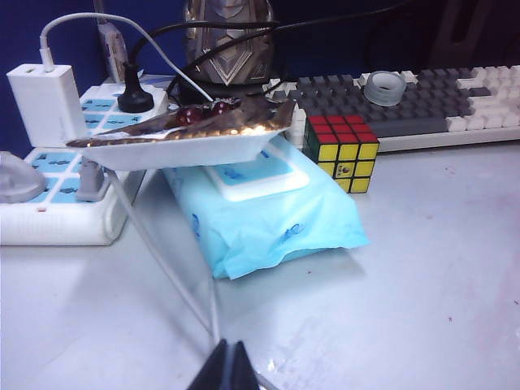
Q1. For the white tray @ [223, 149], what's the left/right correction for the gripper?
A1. Left: 1.8 centimetres

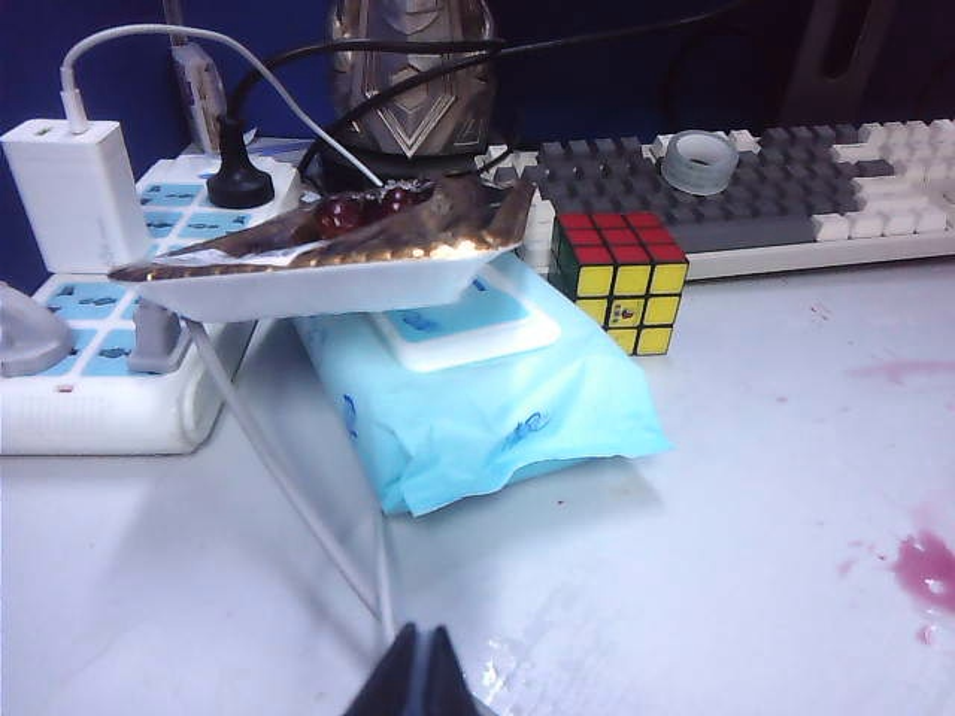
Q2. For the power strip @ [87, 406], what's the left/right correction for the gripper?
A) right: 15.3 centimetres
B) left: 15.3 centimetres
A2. B

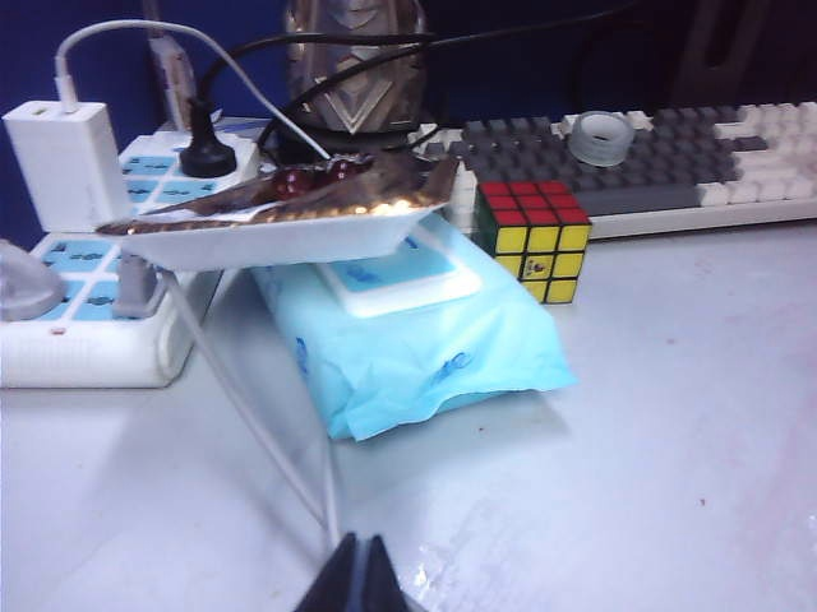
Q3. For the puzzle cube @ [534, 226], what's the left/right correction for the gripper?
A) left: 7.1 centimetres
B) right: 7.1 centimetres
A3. B

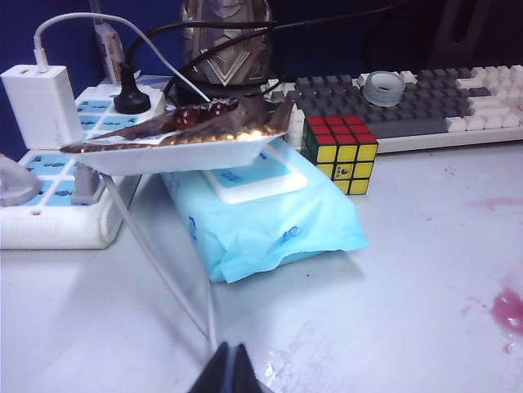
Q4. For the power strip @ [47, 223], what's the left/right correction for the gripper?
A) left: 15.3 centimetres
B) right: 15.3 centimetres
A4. A

